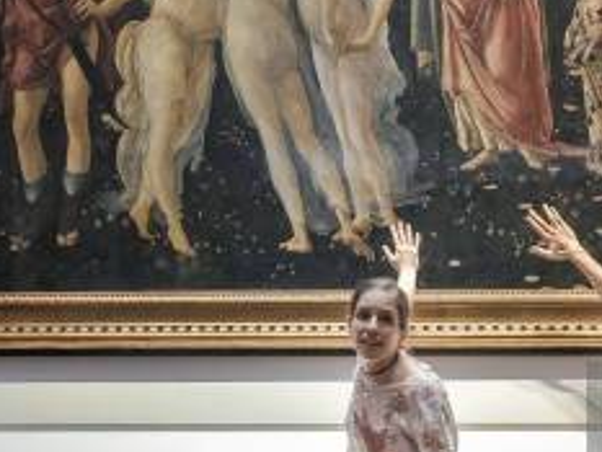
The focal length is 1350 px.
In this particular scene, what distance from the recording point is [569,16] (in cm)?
558

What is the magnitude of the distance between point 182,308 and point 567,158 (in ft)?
5.62

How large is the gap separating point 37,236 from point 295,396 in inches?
49.9

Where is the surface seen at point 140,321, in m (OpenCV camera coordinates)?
(-0.66, 0.40, 5.70)

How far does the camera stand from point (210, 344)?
5641 mm

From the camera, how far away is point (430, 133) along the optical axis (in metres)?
5.63

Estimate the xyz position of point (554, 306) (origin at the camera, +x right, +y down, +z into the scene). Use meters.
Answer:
(1.04, 0.33, 5.48)

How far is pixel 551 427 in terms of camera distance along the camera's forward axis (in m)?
5.43

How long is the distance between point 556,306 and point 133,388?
178 centimetres

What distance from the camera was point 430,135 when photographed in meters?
5.63

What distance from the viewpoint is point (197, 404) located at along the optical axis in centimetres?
564

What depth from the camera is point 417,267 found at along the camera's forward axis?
5556mm

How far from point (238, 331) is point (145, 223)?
60cm

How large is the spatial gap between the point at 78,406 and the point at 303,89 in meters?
1.61

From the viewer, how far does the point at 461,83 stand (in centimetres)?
562

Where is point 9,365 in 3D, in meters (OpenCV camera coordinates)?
(-1.21, 0.58, 5.78)

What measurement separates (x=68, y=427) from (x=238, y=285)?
2.97 ft

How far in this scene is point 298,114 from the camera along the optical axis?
570cm
